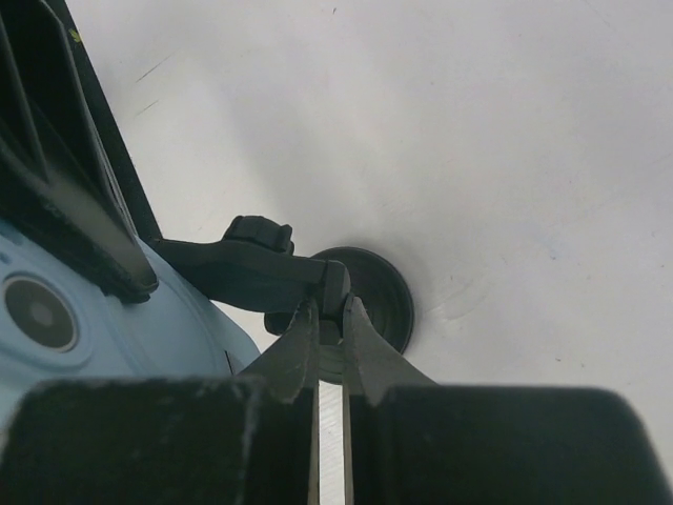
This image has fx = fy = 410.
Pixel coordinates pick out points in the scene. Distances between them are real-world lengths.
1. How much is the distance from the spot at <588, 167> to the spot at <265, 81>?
Best guess: 30.9 cm.
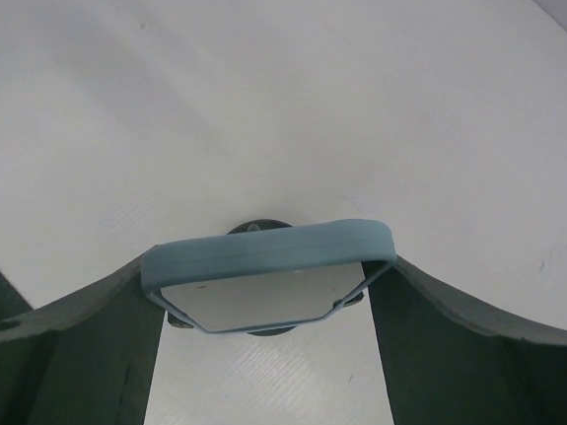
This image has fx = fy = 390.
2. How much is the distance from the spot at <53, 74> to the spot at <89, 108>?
Best guess: 5.5 cm.
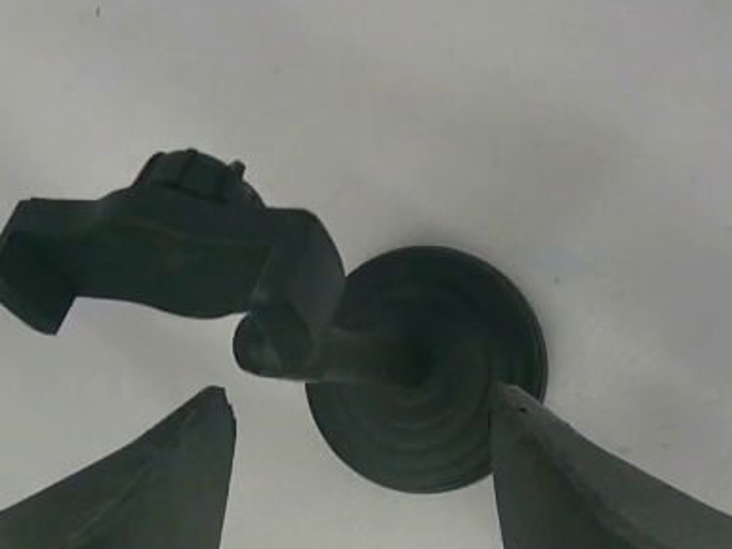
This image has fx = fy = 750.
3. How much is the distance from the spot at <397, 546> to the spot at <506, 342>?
Best guess: 10.6 cm.
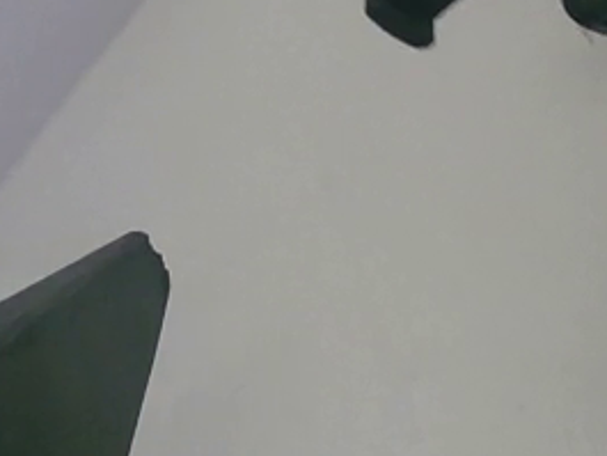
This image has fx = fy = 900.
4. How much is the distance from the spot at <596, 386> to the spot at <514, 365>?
Best guess: 5.2 cm.
